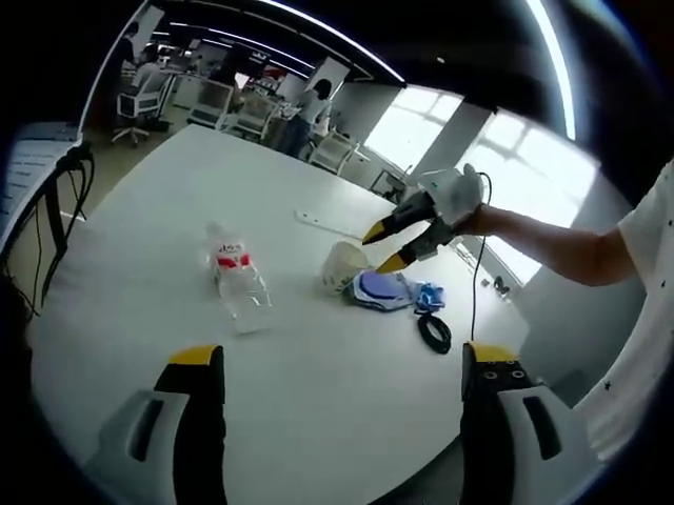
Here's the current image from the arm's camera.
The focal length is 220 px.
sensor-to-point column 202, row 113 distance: 1.728 m
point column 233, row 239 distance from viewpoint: 0.283 m
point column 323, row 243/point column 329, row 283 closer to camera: point column 329, row 283
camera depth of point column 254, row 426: 0.156 m
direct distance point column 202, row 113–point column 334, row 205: 2.252 m
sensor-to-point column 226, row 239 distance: 0.274 m
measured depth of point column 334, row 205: 0.766 m
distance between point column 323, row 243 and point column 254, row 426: 0.415 m
